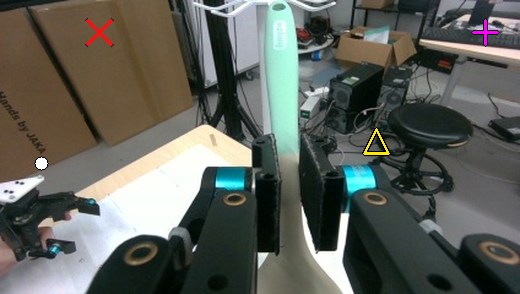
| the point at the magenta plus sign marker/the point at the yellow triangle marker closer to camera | The point at the magenta plus sign marker |
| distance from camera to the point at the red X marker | 1.58 m |
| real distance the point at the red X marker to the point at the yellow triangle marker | 1.81 m |
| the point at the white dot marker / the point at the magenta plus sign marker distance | 2.61 m |
